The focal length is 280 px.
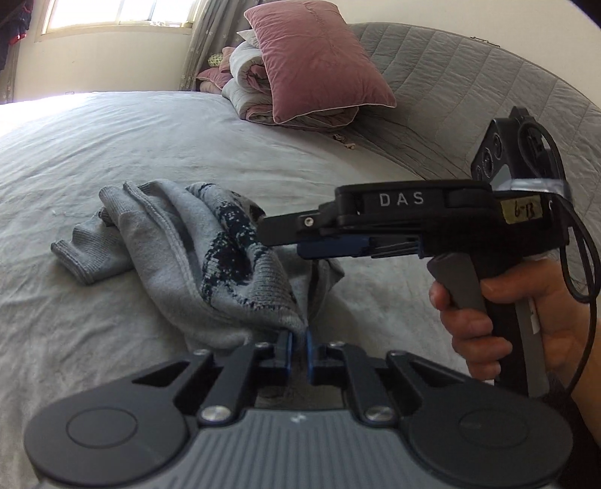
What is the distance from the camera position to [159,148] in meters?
0.50

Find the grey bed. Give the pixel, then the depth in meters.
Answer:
(113, 151), 0.438 meters

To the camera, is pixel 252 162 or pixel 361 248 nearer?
pixel 361 248

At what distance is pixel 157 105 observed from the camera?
818 millimetres

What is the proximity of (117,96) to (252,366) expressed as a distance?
4.345ft

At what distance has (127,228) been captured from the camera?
206mm

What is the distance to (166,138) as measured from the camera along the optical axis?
1.842ft

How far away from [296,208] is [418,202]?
13.58 inches

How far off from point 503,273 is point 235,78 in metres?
1.09

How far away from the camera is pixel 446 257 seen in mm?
152

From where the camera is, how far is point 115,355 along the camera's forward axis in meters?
0.17

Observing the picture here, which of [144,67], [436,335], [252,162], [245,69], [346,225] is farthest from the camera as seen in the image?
[144,67]

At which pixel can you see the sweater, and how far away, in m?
[210,260], 0.168 m

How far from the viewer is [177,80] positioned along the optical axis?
178.5cm

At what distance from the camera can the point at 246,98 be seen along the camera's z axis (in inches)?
34.95

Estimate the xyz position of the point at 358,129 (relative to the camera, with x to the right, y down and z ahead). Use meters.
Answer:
(0.256, -0.571, 1.067)

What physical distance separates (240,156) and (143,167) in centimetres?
21.9

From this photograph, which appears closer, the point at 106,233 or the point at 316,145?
the point at 106,233

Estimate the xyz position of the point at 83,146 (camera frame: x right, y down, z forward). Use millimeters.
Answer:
(-453, -250, 423)
